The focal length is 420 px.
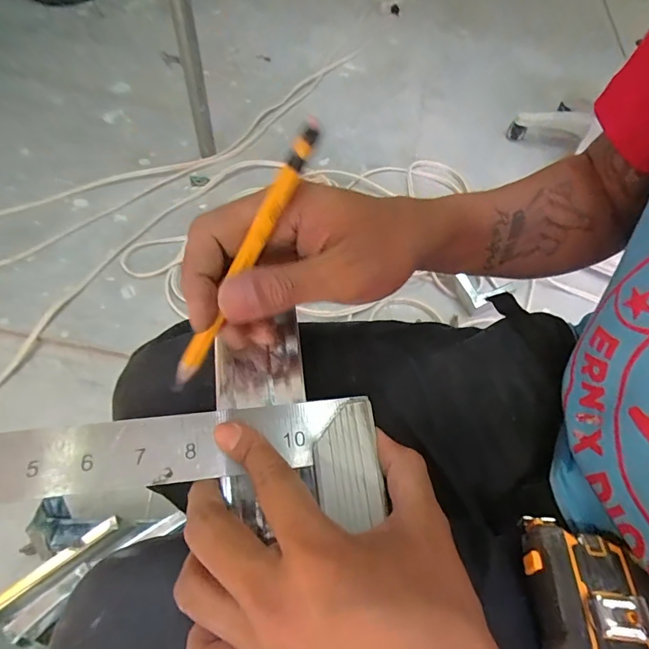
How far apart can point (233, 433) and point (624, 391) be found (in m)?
0.227

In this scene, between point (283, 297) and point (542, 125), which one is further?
point (542, 125)

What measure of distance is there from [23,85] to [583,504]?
4.995 feet

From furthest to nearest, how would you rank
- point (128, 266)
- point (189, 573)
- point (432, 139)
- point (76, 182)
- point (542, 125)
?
point (432, 139)
point (542, 125)
point (76, 182)
point (128, 266)
point (189, 573)

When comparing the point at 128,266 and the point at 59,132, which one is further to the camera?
the point at 59,132

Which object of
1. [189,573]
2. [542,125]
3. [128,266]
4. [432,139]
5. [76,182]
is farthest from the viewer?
[432,139]

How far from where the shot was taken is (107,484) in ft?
0.701

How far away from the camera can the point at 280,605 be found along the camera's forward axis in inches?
6.13

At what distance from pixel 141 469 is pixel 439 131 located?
5.147 ft

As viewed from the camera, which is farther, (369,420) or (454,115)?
(454,115)

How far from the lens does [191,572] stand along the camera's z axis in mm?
187

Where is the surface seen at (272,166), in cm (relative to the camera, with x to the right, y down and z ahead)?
(-13.2, -40.5, 107.2)

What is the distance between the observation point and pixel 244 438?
0.715ft

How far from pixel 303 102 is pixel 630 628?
140.1 centimetres

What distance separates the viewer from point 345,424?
23.8cm

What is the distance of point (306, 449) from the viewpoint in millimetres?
231

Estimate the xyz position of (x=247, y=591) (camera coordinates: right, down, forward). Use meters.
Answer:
(-0.030, 0.105, 0.165)

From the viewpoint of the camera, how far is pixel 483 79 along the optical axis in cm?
159.5

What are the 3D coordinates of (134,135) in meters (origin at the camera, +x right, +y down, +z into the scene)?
(-0.523, -0.522, 1.156)

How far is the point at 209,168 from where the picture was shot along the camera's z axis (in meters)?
1.035

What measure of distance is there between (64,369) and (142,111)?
0.813m

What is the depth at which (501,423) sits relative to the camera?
31.7 centimetres

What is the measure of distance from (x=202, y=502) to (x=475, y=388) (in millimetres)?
213
